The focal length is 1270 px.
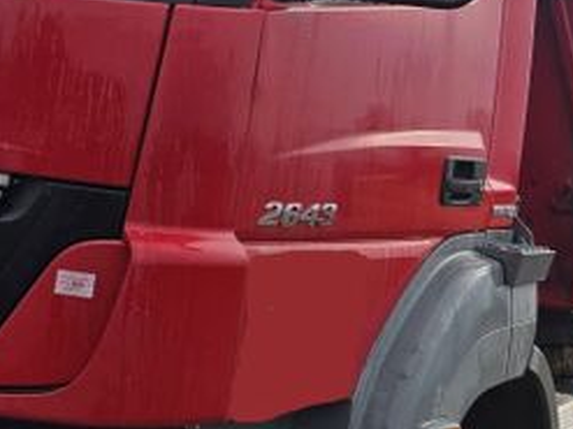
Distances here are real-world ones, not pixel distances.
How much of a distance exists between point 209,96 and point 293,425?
2.75 ft

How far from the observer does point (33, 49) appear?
221 centimetres

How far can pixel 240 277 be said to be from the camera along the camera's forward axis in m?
2.26

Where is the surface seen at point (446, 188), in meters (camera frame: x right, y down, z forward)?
(0.39, -0.06, 3.05)

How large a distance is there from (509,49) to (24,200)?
1639 mm

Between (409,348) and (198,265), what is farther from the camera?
(409,348)

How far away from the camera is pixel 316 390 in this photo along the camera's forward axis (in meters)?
2.60

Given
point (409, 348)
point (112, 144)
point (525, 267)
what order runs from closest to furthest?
point (112, 144) → point (409, 348) → point (525, 267)

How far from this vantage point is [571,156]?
4.50 meters

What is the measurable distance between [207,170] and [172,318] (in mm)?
263

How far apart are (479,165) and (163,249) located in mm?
1270

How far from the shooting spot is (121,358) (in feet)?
7.12

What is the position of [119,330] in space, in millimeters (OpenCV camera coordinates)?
(-281, 195, 2165)

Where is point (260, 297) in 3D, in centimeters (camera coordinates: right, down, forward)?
(-5, 15, 236)

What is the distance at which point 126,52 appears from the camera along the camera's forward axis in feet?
7.20

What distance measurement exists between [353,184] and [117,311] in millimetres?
681

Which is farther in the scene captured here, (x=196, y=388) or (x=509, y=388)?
(x=509, y=388)

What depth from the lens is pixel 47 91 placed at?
7.21ft

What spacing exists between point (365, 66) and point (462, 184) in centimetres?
61

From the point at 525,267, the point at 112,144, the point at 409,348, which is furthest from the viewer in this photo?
the point at 525,267

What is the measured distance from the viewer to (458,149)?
3103mm

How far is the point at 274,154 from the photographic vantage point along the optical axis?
7.76 feet

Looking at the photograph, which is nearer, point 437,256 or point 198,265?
point 198,265
